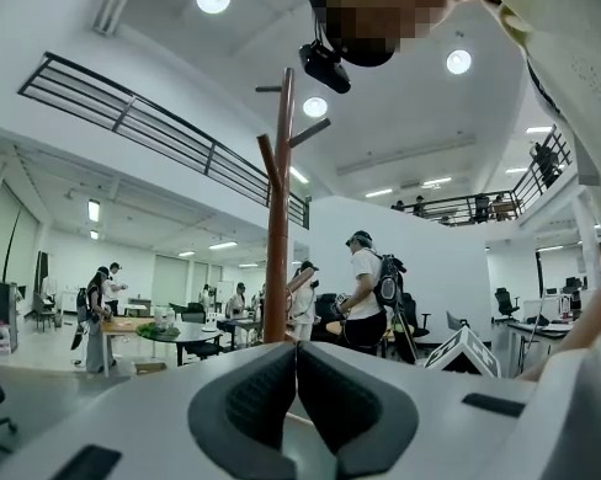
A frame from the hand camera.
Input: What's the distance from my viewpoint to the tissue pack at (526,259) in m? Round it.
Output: Not in frame
Input: Give a pixel on a stand, and its distance along the optical axis in m.
Output: (278,211), 0.3 metres
Input: The point at (468,272) — depth in m? Round it.
Output: 3.0
Input: Who is nearer to the camera, the point at (319,245) or the point at (181,145)?
Output: point at (181,145)
